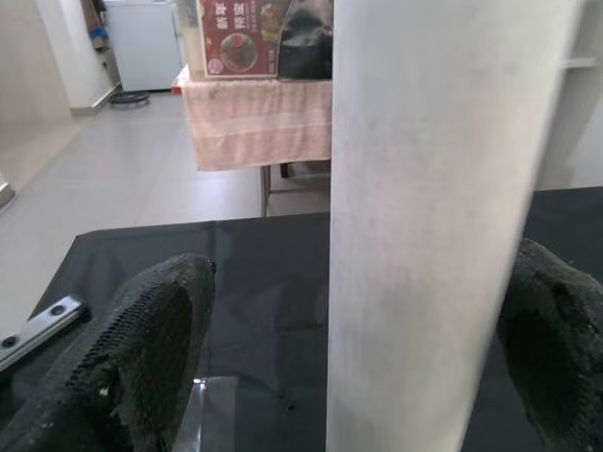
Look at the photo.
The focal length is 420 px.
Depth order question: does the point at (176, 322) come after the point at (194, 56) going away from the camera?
no
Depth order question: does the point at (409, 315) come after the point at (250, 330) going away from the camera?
no
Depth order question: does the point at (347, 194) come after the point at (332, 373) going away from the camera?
no
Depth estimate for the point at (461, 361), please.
approx. 7.2 centimeters
